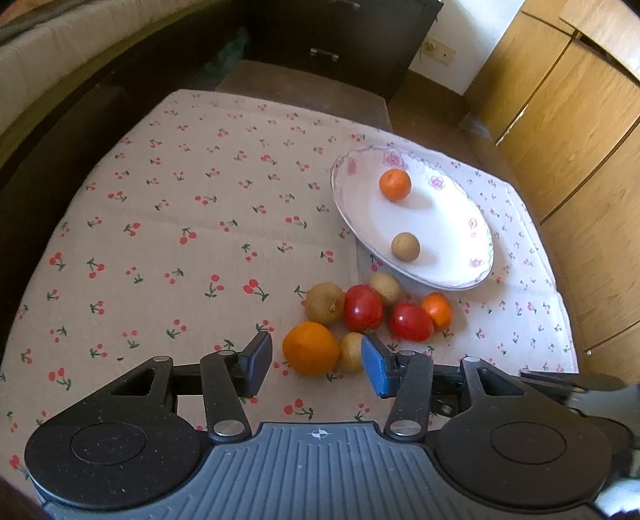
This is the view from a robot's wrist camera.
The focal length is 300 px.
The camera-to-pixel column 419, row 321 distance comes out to 212 mm.
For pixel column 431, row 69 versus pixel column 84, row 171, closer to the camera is pixel column 84, row 171.
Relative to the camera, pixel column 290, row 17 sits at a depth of 639 mm.
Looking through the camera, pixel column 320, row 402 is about 185 mm away.
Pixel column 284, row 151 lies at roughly 306 mm from the camera.
